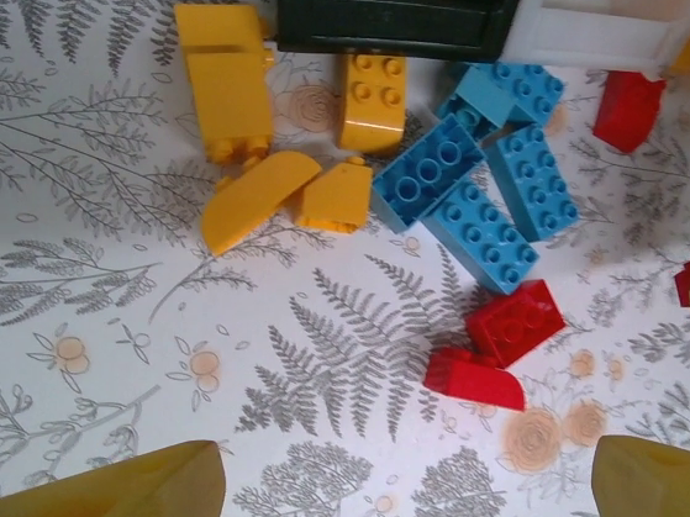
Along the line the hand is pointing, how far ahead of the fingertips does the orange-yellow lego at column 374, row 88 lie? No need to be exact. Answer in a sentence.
In the pointing direction, the distance still to close between the jaws and the orange-yellow lego at column 374, row 88 is 0.20m.
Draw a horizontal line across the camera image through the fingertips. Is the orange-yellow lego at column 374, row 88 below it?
No.
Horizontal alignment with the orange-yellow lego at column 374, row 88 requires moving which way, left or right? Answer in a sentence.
To grasp the orange-yellow lego at column 374, row 88, the jaws have to slide left.
